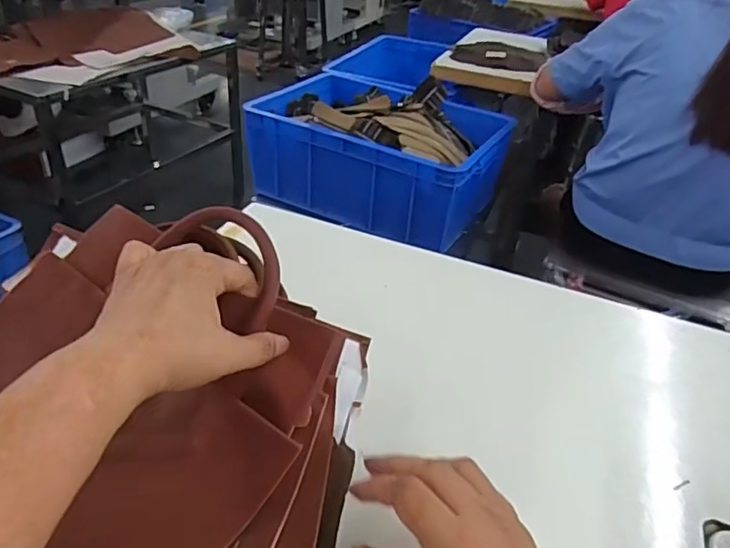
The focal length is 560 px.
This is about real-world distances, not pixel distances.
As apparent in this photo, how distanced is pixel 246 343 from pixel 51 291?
18.2 centimetres

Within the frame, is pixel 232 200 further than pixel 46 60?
Yes

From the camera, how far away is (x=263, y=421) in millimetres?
373

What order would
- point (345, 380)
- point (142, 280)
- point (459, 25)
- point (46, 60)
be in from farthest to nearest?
1. point (459, 25)
2. point (46, 60)
3. point (345, 380)
4. point (142, 280)

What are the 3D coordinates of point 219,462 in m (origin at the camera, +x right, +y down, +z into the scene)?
(-0.095, 0.123, 0.368)

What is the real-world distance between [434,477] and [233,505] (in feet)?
0.43

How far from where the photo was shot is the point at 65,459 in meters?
0.25

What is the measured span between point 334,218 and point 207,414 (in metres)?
0.87

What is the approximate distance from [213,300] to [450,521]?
0.602ft

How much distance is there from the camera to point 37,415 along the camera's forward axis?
25.0cm

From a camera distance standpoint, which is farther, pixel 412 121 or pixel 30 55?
pixel 30 55

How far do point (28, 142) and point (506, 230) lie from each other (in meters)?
1.87

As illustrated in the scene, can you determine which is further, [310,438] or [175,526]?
[310,438]

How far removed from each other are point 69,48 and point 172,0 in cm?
74.1

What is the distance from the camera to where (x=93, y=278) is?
42.8 cm

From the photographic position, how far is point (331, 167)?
3.809ft

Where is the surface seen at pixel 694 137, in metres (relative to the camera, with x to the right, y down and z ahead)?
(0.551, -0.228, 0.945)

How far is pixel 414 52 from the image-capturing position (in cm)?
177.4

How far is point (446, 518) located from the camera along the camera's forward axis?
0.28m

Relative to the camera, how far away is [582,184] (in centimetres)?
110.5

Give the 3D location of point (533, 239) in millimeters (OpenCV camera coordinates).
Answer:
(561, -114, 1877)

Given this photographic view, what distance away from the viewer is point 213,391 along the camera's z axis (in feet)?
1.26

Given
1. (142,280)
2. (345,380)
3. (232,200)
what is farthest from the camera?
(232,200)
